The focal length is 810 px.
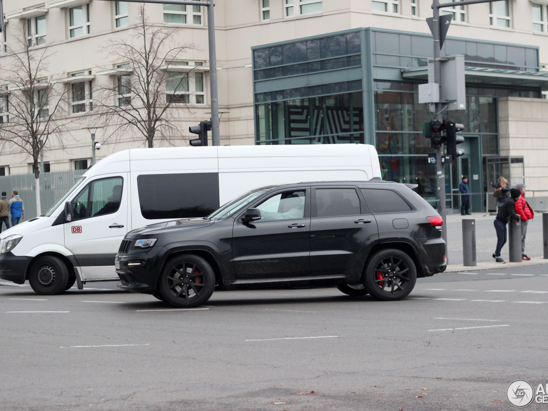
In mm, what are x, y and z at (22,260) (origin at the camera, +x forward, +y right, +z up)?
(13497, -4217, -929)

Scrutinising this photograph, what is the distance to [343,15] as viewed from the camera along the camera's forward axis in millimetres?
36177

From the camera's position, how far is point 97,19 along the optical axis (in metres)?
40.2

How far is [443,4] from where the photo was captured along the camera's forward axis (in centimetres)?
1757

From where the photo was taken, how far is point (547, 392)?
5.96 metres

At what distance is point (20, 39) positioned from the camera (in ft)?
128

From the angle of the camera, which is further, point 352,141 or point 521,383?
point 352,141

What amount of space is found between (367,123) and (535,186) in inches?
456

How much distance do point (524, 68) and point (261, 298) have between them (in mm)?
32307

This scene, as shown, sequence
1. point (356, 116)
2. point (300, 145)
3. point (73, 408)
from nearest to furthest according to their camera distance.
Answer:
point (73, 408)
point (300, 145)
point (356, 116)

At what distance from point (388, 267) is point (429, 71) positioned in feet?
25.6

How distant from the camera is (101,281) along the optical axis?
1389 cm

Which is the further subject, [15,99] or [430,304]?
[15,99]

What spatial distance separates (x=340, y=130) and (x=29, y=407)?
100ft

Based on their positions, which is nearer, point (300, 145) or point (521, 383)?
point (521, 383)

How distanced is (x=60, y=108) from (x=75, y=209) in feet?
96.1

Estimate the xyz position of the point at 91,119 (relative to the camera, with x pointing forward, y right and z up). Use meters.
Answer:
(40.26, -9.13, 4.31)

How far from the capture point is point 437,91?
17.9 m

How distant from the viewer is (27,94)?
34996mm

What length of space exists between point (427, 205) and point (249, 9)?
29386 mm

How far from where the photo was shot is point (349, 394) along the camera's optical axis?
19.5ft

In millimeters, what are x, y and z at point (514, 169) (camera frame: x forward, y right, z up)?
(39950, 11909, 1762)

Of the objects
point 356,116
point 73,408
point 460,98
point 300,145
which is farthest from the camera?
point 356,116
